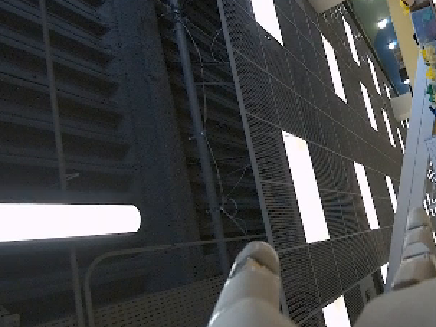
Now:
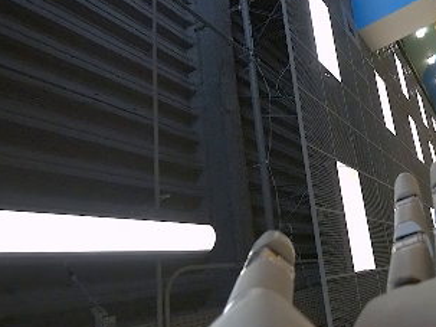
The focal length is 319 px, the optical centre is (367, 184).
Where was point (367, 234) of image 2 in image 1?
[320, 205]
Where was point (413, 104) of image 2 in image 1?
[365, 71]
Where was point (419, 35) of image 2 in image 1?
out of view
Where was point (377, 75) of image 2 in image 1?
[324, 39]
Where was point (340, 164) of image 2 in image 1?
[286, 134]
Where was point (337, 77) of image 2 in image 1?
[279, 40]
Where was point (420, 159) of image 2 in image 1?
[374, 127]
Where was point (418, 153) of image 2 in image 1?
[371, 121]
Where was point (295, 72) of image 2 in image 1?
[229, 35]
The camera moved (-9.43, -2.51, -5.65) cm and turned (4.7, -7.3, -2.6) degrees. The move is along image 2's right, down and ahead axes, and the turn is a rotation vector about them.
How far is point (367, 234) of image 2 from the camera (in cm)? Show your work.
Same point in image 1: (320, 205)
Lens distortion: small, but non-square pixels can throw off triangulation
Depth by eye ~ 363.9 cm
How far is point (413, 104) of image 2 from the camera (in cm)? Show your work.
Same point in image 1: (365, 71)
Lens distortion: small, but non-square pixels can throw off triangulation
Depth by eye ~ 489.8 cm
